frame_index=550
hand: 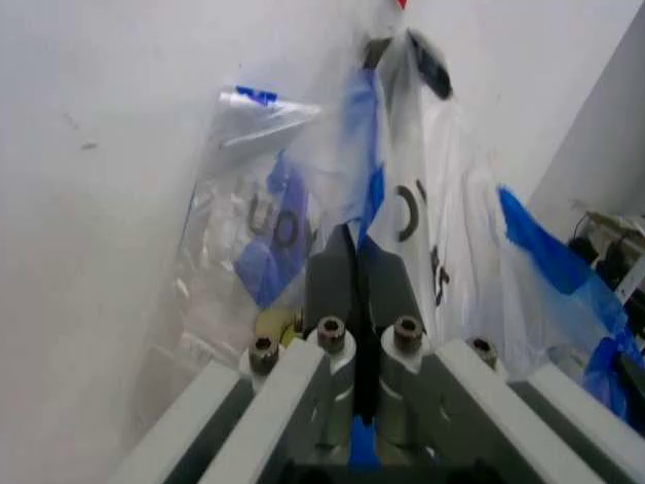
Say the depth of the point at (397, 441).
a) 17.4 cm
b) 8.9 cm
b
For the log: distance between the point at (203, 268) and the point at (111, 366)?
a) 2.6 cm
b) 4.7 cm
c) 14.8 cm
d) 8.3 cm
c
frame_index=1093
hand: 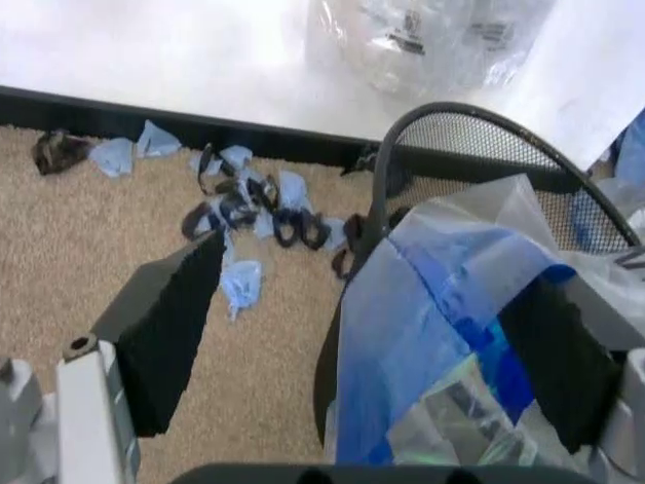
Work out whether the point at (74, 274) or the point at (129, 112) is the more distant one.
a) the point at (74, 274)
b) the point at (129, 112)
b
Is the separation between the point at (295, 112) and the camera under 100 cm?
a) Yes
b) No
a
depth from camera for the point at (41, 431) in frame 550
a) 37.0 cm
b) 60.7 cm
a
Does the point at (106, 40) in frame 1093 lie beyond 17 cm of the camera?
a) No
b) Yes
b
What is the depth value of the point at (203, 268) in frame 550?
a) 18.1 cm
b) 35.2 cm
b
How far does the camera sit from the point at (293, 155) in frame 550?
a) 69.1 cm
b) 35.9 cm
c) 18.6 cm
b
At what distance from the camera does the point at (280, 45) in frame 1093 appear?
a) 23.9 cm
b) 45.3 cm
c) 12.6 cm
b
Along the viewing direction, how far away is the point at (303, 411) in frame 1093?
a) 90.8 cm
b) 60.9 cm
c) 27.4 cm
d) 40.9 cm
d
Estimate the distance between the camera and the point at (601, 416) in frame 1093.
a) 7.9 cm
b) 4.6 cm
a
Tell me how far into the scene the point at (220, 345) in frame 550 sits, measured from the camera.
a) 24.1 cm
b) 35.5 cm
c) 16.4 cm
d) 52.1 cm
b
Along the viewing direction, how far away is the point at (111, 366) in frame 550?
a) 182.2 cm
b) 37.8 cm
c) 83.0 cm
b
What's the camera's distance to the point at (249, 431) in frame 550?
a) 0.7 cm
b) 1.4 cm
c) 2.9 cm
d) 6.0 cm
d
